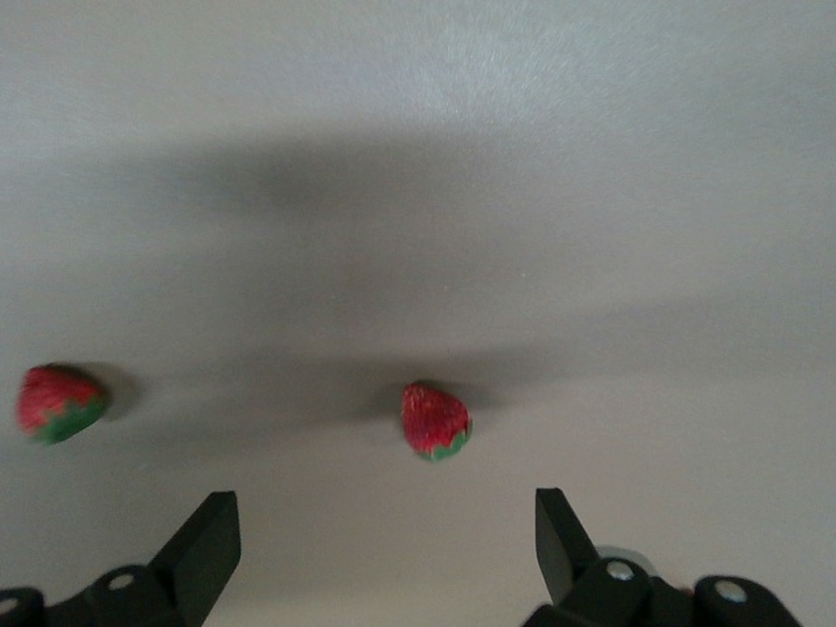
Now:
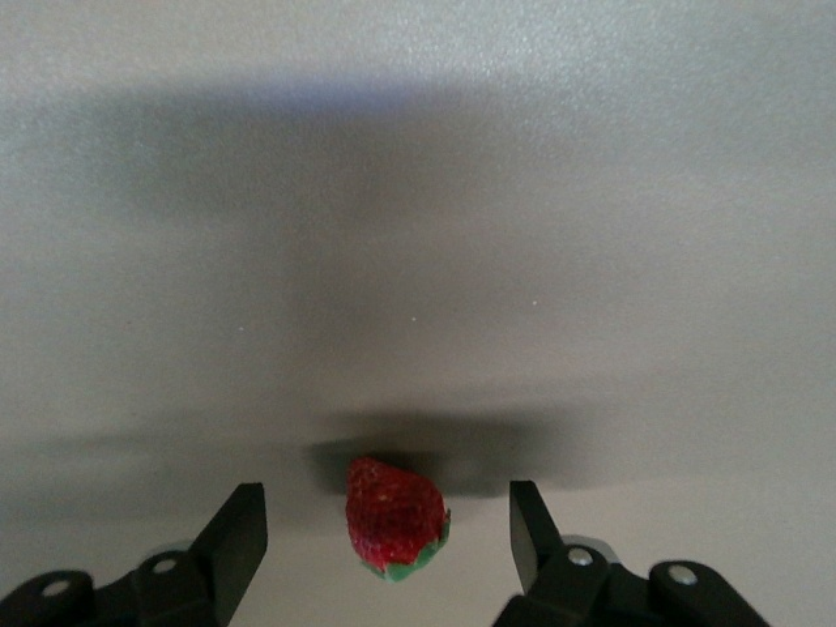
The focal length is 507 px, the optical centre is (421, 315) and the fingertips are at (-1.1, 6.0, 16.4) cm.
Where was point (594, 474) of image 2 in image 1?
[572, 387]
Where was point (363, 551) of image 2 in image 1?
[415, 440]
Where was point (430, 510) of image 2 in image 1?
[459, 415]
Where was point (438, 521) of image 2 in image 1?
[464, 422]
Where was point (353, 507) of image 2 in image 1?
[407, 414]
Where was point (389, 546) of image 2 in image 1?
[434, 434]
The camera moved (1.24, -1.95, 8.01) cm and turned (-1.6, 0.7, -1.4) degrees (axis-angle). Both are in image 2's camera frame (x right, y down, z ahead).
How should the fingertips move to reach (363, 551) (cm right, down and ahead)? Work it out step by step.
Match in image 1: (415, 440)
Lens distortion: small
Corrected for the turn = (415, 440) rotated by (1.6, -0.7, 1.4) degrees = (406, 425)
Shift in y = 425 − 551 = -126 px
Pixels from centre = 425 − 315 = 110 px
Depth = (focal length × move down − pixels from centre × move ahead) / shift = (507 × (-1.95) − 110 × 8.01) / (-126) = (-988.65 − 881.1) / (-126) = -1869.75 / (-126) = 14.8 cm
Right of the camera = (x − centre x) × depth / focal length = (363 − 421) × 14.8 / 507 = -1.7 cm
Down from the camera = (y − centre y) × depth / focal length = (551 − 315) × 14.8 / 507 = 6.9 cm
Offset = (right, down, depth) − fingertips = (-1.7, 6.9, 14.8) − (-1.1, 6.0, 16.4) = (-0.6, 0.9, -1.6) cm
Between the fingers? yes
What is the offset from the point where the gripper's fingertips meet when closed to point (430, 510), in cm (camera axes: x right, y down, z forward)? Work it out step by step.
Match in image 1: (459, 415)
Lens distortion: small
Corrected for the turn = (459, 415) rotated by (1.6, -0.7, 1.4) degrees = (450, 401)
Shift in y = 401 − 510 = -109 px
Pixels from centre = 401 − 315 = 86 px
Depth = (focal length × move down − pixels from centre × move ahead) / shift = (507 × (-1.95) − 86 × 8.01) / (-109) = (-988.65 − 688.86) / (-109) = -1677.51 / (-109) = 15.4 cm
Right of the camera = (x − centre x) × depth / focal length = (430 − 421) × 15.4 / 507 = 0.3 cm
Down from the camera = (y − centre y) × depth / focal length = (510 − 315) × 15.4 / 507 = 5.9 cm
Offset = (right, down, depth) − fingertips = (0.3, 5.9, 15.4) − (-1.1, 6.0, 16.4) = (1.4, -0.1, -1.0) cm
Between the fingers? yes
